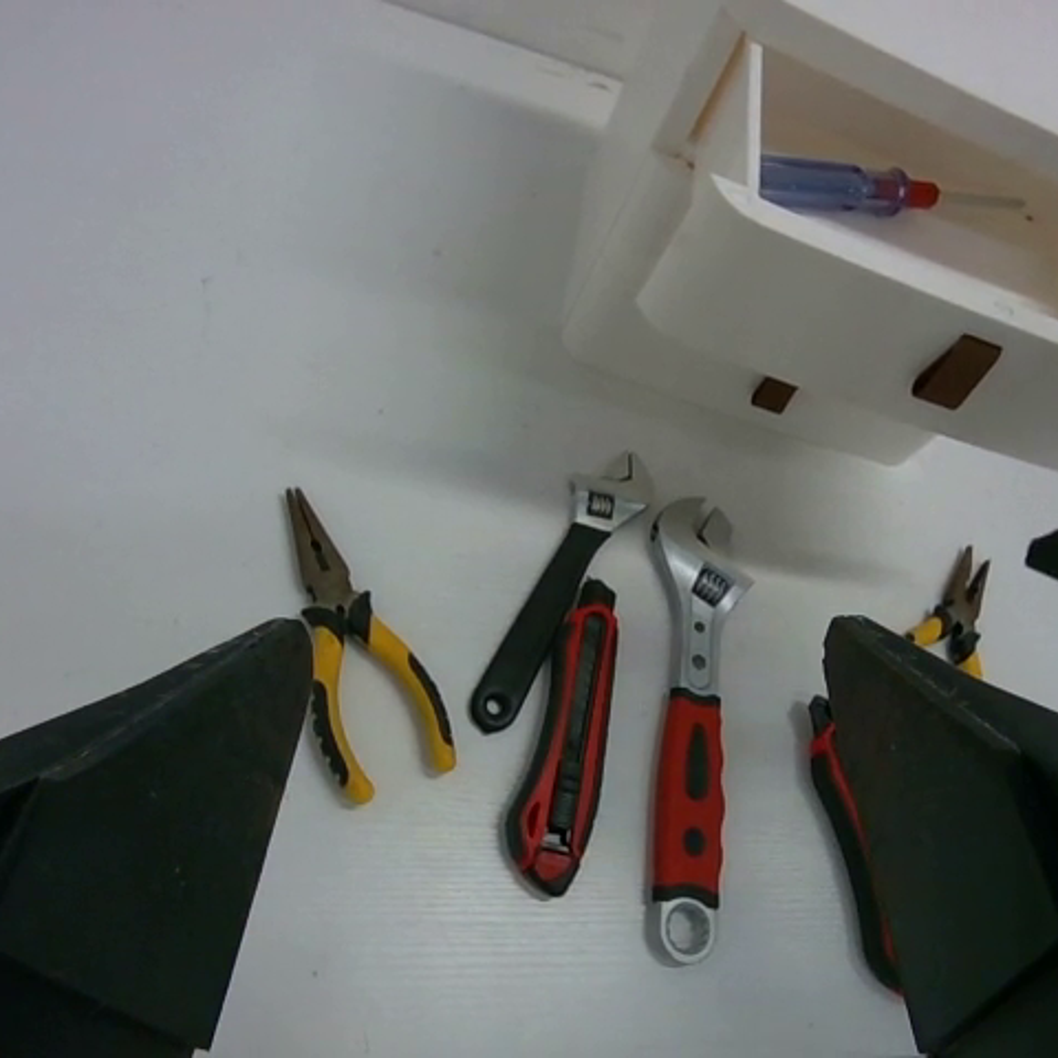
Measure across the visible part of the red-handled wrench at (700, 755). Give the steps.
Real size ≈ 24.9 cm
Edge pixels: (700, 499), (700, 959)
Apparent size = 959 - 499 = 460 px
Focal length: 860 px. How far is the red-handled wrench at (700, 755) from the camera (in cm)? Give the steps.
Depth = focal length · real size / apparent size = 860 · 24.9 / 460 = 46.6 cm
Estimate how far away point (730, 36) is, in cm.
37.4
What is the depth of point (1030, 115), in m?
0.386
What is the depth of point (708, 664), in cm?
47.0
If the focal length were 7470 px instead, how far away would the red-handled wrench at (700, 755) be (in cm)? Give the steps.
Depth = focal length · real size / apparent size = 7470 · 24.9 / 460 = 404.4 cm
